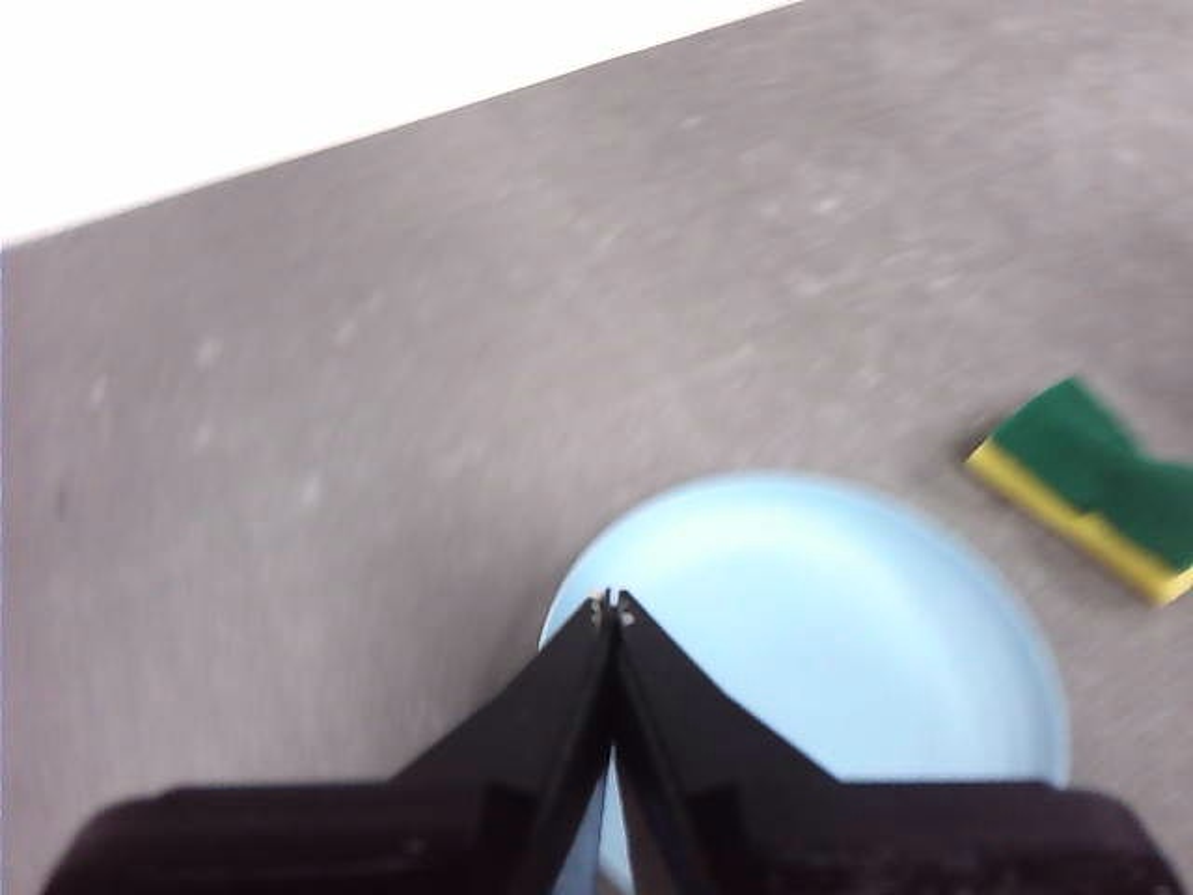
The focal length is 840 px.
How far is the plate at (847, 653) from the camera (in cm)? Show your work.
Physical size ≈ 20.1 cm
Opposite edges: (613, 525), (1068, 730)
Apparent size = √((1068 - 613)² + (730 - 525)²) = 499 px
Depth = focal length × physical size / apparent size = 840 × 20.1 / 499 = 33.8 cm
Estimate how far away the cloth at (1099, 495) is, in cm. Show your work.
Physical size ≈ 5.9 cm
Opposite edges: (1067, 537), (1138, 446)
Apparent size = √((1138 - 1067)² + (537 - 446)²) = 115 px
Depth = focal length × physical size / apparent size = 840 × 5.9 / 115 = 43.1 cm
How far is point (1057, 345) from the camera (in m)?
0.499
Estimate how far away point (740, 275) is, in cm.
55.7
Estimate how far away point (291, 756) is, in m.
0.356
